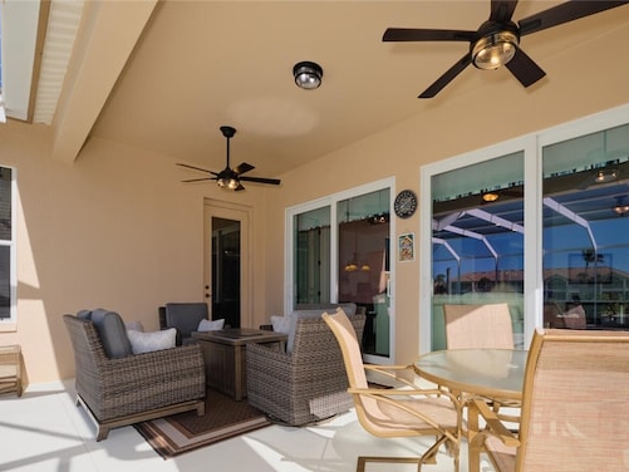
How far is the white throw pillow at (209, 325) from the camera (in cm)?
431.6
